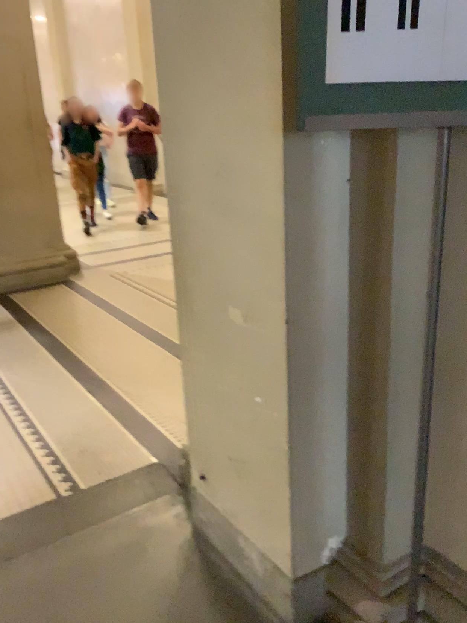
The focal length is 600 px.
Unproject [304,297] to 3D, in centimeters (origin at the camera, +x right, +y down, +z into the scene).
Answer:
(17, -3, 147)

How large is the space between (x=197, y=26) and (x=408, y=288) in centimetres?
81

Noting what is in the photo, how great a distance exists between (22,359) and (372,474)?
9.18 ft

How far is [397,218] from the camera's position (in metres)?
1.37

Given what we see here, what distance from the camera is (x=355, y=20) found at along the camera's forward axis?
101 centimetres

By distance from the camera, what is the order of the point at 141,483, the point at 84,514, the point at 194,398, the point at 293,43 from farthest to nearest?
the point at 141,483, the point at 84,514, the point at 194,398, the point at 293,43

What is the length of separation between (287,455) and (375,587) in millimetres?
438

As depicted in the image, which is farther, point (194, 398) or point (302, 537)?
point (194, 398)

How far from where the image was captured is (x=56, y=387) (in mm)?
3367

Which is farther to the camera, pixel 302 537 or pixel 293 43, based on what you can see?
pixel 302 537

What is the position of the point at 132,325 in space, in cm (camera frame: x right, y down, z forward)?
(-72, 10, 431)

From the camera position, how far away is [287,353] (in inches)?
58.5

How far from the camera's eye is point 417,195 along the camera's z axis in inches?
53.4

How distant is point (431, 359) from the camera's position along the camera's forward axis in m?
1.47

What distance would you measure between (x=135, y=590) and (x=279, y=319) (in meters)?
1.09

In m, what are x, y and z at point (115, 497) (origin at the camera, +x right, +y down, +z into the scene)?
(-0.47, 0.75, 2.41)

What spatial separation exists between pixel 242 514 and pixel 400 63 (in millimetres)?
1344

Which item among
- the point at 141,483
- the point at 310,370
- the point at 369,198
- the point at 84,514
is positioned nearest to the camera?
the point at 369,198

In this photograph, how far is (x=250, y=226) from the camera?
1.47 meters

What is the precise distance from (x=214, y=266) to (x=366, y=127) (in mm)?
665

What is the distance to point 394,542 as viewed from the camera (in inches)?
61.6

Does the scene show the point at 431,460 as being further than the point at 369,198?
Yes

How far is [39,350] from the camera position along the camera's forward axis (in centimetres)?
391
